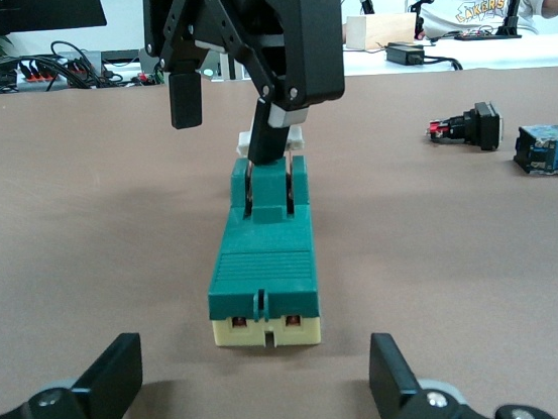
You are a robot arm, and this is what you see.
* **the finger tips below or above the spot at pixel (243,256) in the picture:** below
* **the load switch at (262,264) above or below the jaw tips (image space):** above
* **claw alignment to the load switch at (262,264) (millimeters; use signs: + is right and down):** (3, -39)
